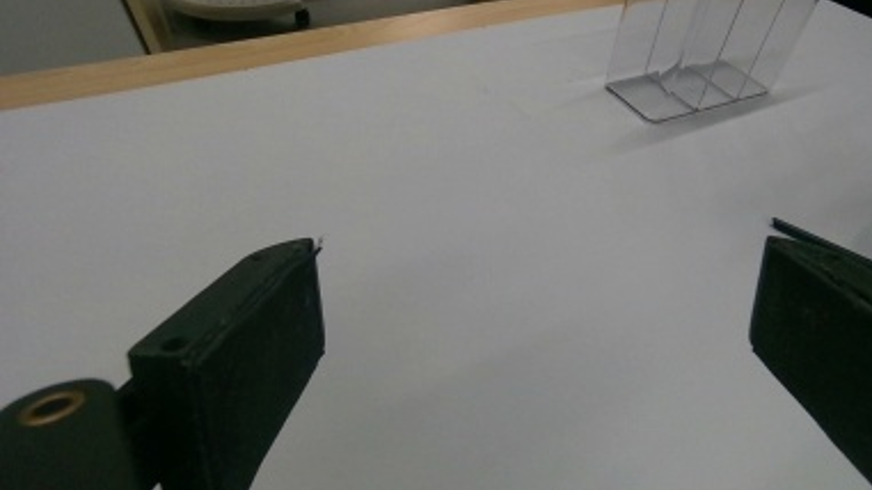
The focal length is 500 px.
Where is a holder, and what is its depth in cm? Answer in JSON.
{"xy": [715, 10], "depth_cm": 29.9}
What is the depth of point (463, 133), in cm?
32.7
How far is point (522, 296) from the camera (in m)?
0.24
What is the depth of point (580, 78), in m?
0.39
